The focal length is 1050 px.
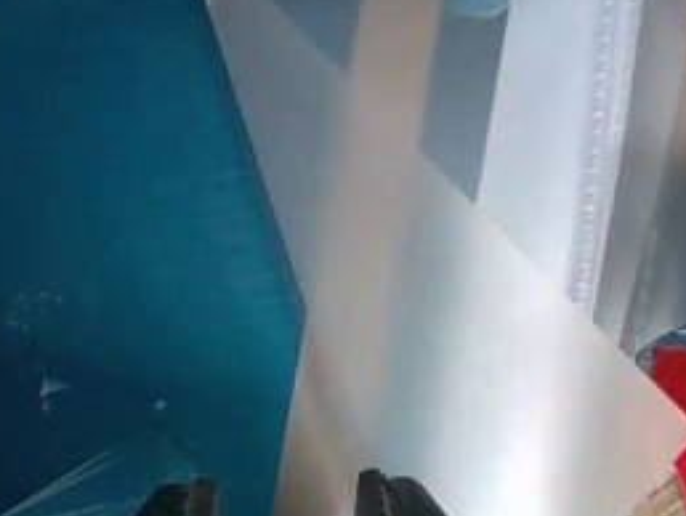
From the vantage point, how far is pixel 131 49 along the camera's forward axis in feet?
0.320

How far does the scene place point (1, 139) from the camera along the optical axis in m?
0.095

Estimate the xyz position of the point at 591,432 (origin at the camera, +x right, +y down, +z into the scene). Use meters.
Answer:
(0.027, 0.019, 0.118)

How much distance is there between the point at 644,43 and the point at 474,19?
24 mm

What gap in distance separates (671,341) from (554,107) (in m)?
0.033

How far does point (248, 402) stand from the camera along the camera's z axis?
10.5 centimetres

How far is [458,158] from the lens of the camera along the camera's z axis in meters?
0.110

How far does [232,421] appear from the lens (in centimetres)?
10.4

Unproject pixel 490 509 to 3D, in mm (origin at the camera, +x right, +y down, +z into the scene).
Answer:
(16, 26, 115)

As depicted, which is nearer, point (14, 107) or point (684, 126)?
point (14, 107)

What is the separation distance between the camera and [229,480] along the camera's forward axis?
0.343 ft

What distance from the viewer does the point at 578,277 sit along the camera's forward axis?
0.119 meters

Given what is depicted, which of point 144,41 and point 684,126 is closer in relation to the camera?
point 144,41

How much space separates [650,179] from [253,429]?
0.055 metres

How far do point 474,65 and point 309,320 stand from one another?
0.032 meters

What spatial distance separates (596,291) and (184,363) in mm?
48

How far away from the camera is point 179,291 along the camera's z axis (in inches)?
4.00

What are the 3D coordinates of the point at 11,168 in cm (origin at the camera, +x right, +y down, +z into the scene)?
(-3.1, -0.8, 9.6)

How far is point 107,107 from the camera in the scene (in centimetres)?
9.8
